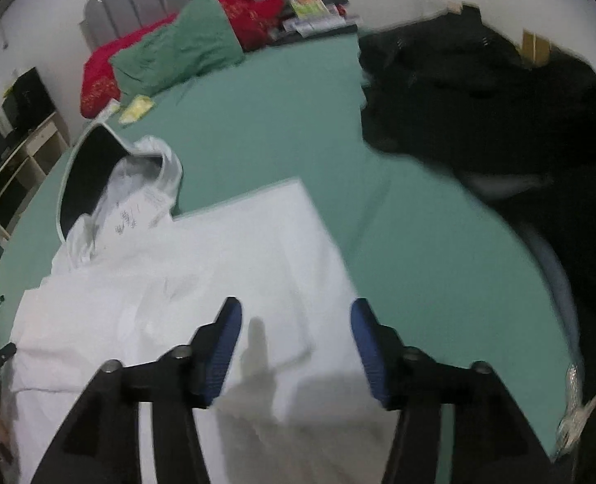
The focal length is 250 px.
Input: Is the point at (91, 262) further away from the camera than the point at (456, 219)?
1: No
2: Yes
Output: 2
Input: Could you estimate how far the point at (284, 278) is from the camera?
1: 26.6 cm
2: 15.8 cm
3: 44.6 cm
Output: 2
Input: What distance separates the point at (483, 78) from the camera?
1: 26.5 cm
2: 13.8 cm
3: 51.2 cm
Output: 2
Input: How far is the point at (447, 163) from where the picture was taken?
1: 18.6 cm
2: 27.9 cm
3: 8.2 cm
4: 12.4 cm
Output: 1
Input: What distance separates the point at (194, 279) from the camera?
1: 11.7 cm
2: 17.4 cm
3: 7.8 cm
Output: 2
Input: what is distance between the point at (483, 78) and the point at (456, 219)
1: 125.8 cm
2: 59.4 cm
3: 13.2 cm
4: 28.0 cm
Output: 3
